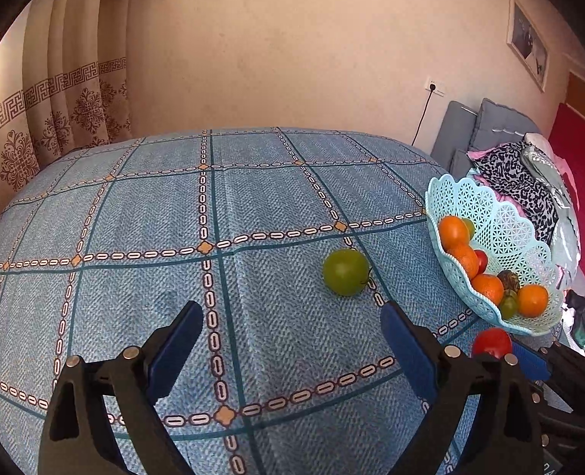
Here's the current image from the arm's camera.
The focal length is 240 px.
How far does the round green tomato near (346, 272) lie from the point of view of this shot? Use inches. Number only.

6.2

How far does the blue patterned bedspread near (139, 218) lie from the point of view of this shot? Use inches. Number only.

7.5

How far does the surface at (314, 420) lie from the point of view of this shot? Use inches. Number only.

4.2

How far does the surface at (92, 249) lie from the point of view of this shot? Use inches. Number only.

6.0

How far does the surface at (267, 326) lie from the point of view of this shot? Use inches. Number only.

5.8

